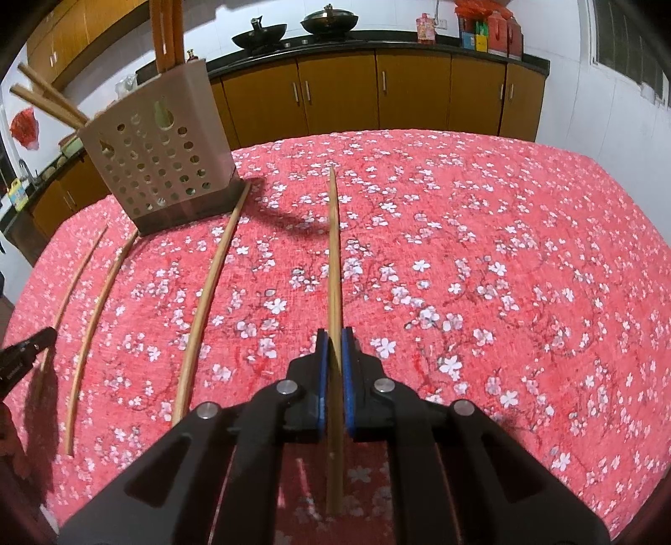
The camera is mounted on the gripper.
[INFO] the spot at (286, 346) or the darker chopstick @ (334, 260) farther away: the darker chopstick @ (334, 260)
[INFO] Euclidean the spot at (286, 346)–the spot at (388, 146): 25.6cm
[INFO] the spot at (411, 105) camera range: 110.4cm
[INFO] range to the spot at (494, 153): 26.3cm
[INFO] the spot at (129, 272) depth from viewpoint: 18.8cm
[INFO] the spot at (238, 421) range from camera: 6.5cm
